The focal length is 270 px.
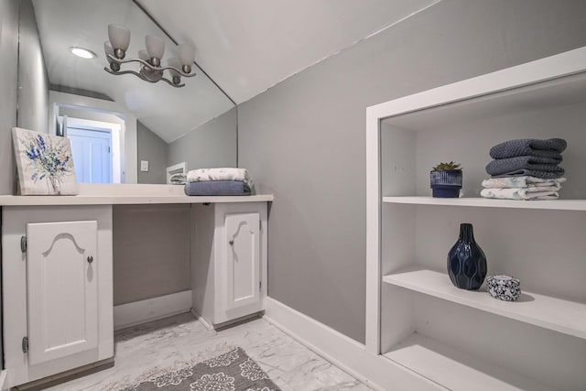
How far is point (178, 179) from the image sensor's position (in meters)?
1.92

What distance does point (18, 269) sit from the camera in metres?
1.09

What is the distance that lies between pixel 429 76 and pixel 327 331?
4.25 feet

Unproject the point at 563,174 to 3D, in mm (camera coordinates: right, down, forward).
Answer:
(867, -67, 879)

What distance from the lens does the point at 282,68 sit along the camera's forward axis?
67.2 inches

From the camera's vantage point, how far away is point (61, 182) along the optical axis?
1.37 metres

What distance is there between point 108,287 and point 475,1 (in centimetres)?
190

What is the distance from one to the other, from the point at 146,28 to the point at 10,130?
40.6 inches

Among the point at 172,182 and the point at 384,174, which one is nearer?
the point at 384,174

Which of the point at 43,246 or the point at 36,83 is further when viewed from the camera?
the point at 36,83

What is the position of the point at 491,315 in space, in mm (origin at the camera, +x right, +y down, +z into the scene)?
(761, 460, 1053)

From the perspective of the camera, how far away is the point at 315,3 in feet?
4.27

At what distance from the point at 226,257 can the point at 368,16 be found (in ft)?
4.76

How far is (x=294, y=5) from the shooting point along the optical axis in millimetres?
1362

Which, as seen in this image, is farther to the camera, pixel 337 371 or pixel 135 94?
pixel 135 94

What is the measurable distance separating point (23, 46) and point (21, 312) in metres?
1.23

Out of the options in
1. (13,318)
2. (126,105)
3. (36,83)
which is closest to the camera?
(13,318)

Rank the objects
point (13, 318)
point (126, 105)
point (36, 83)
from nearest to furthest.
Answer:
point (13, 318), point (36, 83), point (126, 105)

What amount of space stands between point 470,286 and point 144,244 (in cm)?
188

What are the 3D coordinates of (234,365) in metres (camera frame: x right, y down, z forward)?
(-0.29, 0.84, 1.36)

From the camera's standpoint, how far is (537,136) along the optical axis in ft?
3.07

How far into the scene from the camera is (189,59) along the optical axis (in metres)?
1.93

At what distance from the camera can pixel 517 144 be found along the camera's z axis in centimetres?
83
